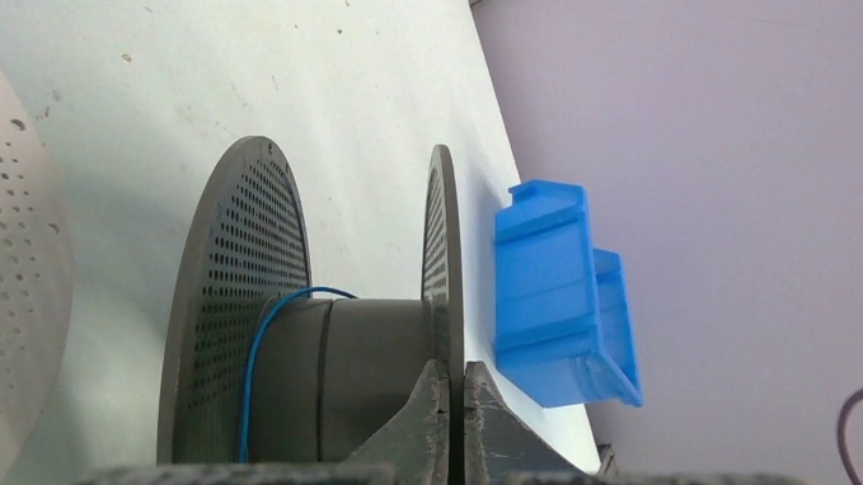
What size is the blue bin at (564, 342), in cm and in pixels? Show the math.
True size ≈ 24.2 cm
Opposite edges: (565, 184), (568, 403)
Size in pixels = √((568 - 565)² + (403 - 184)²) = 219 px
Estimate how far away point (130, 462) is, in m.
0.22
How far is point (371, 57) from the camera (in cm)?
48.2
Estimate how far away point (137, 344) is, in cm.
23.3
